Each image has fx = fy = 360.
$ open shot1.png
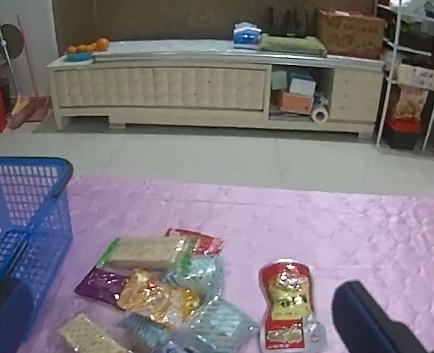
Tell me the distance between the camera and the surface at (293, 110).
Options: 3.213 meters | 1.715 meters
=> 1.715 meters
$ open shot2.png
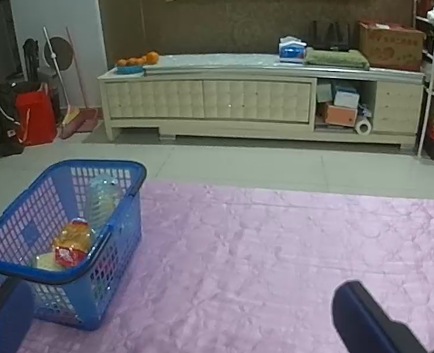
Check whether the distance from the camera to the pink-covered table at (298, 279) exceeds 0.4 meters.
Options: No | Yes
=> Yes
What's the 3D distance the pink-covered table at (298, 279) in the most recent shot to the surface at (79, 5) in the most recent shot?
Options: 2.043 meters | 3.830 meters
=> 2.043 meters
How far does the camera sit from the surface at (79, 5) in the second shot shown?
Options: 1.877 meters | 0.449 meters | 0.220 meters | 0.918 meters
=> 1.877 meters
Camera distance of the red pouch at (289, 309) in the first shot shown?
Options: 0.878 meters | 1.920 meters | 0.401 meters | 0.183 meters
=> 0.401 meters
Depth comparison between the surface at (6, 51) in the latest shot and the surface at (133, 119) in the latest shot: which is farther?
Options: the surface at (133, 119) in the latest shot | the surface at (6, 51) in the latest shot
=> the surface at (6, 51) in the latest shot
